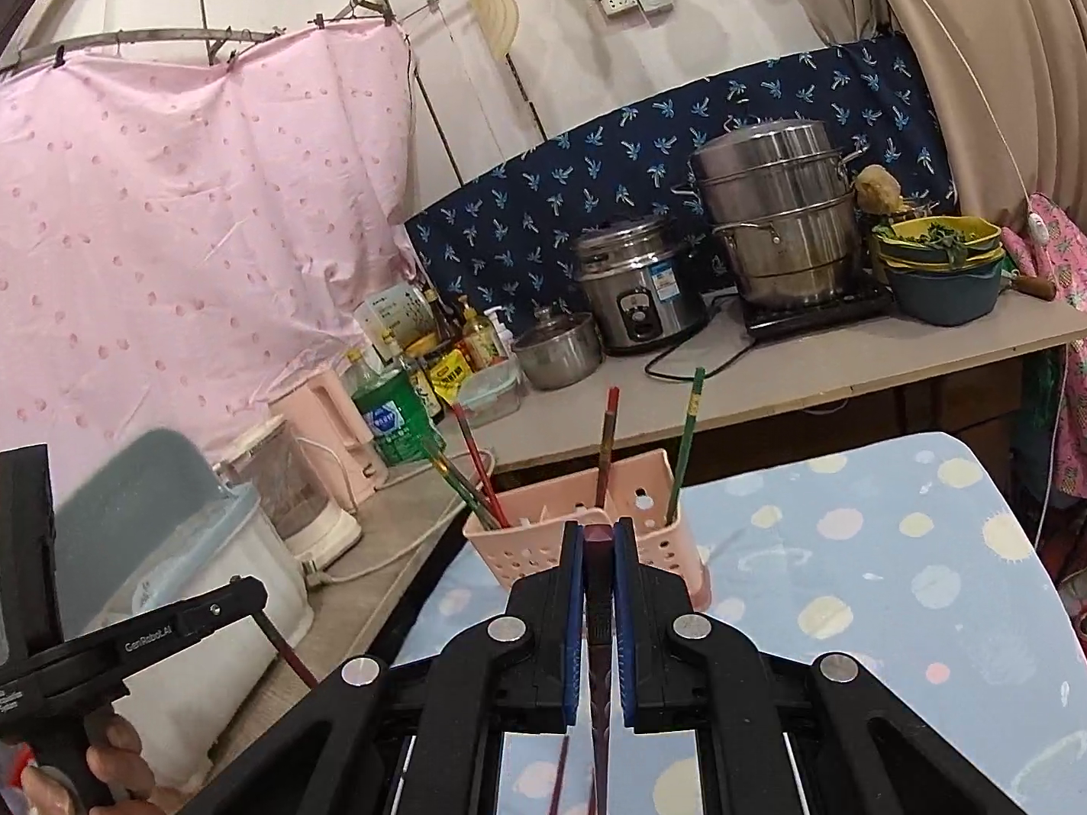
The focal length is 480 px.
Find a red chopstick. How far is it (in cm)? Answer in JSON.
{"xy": [472, 449], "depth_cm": 44.3}
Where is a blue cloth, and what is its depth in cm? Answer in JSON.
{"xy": [492, 243], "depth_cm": 121.7}
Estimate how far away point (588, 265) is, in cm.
92.6
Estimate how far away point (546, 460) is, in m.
0.746
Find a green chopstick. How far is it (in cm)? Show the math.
Location: (696, 387)
Opposite edges: (669, 525), (701, 366)
Apparent size = √((701 − 669)² + (525 − 366)²) = 162 px
True size ≈ 13.5 cm
Depth = focal length × true size / apparent size = 480 × 13.5 / 162 = 40.0 cm
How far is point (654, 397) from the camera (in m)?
0.776
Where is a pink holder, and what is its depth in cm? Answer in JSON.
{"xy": [641, 480], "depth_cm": 41.8}
